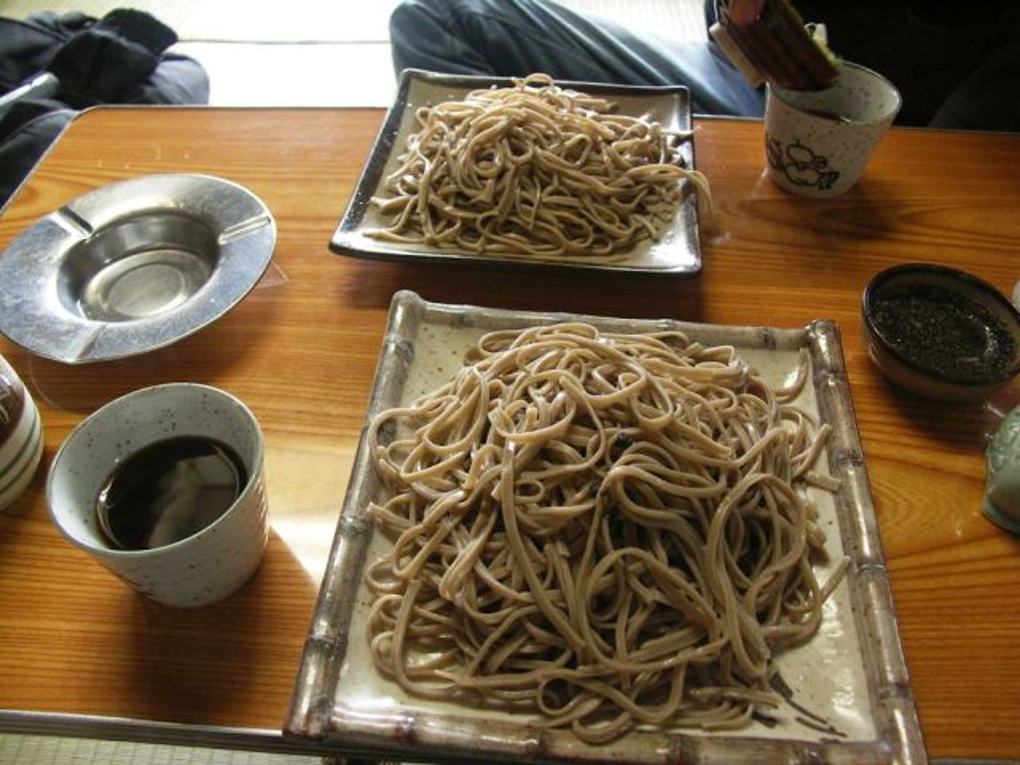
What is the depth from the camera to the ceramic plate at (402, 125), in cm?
53.7
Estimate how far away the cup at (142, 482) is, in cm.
34.8
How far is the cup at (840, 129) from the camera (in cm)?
54.1
